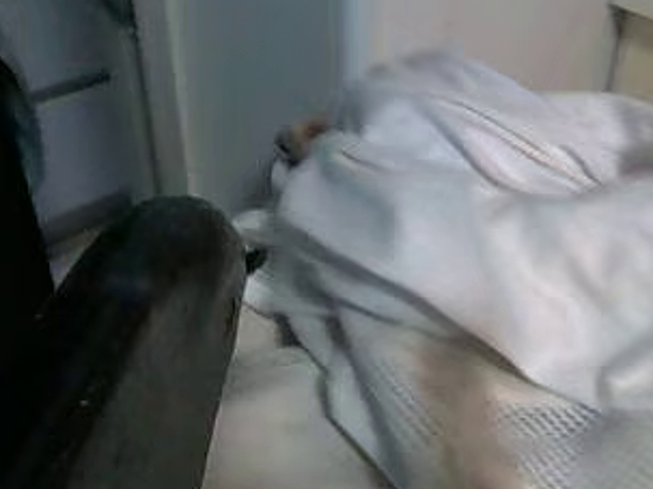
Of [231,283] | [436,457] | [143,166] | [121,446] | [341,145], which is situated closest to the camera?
[121,446]

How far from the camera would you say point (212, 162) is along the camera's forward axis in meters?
0.523

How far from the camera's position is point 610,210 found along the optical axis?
0.237m

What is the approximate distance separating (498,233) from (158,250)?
164mm

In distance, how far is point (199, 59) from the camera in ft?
1.591

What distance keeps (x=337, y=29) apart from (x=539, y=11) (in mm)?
146

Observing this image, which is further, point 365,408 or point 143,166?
point 143,166

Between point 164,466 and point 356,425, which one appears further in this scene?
point 356,425

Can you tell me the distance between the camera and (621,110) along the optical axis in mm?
293

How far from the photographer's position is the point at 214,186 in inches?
20.99

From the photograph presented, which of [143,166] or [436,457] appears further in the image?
[143,166]

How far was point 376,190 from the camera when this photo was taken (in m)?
0.257

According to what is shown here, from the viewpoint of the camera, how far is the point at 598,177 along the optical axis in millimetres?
275

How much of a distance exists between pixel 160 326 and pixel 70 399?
1.3 centimetres

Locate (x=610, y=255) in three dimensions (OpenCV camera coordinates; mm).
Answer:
(77, 3, 231)

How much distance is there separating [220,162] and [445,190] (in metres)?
0.283

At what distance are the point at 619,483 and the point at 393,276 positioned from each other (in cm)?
7.8

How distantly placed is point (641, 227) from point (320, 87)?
0.220m

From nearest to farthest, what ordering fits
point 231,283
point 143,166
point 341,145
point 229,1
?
point 231,283
point 341,145
point 229,1
point 143,166

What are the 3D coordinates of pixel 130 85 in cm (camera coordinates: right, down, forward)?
(-11.4, -9.5, 52.8)

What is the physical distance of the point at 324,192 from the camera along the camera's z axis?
0.889ft

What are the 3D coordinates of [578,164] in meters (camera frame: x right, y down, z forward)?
(0.083, -0.026, 0.279)

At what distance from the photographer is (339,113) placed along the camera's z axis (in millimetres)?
317
